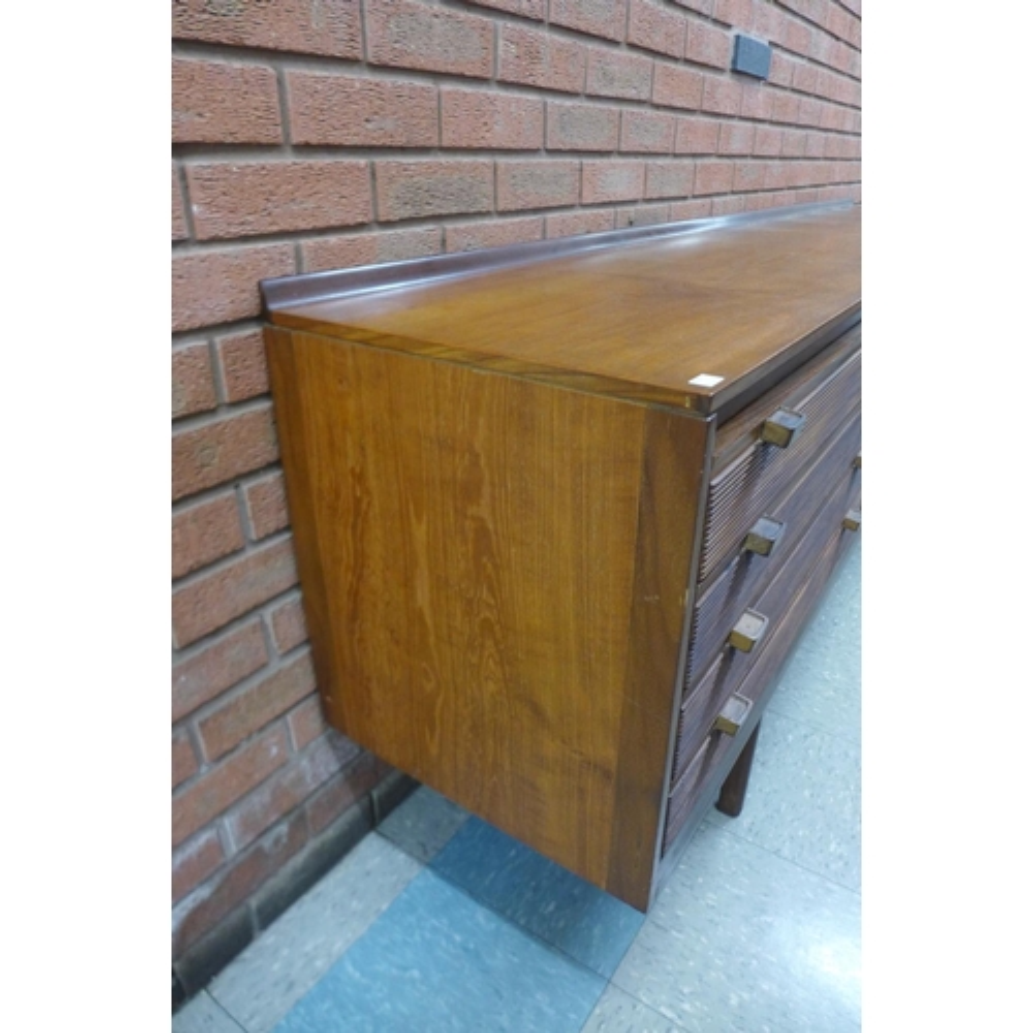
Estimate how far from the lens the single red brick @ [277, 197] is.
It's 96.0 centimetres away.
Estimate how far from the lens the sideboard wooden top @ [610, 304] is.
It's 101.0 centimetres away.
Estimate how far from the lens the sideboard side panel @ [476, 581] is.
It's 92.8 centimetres away.
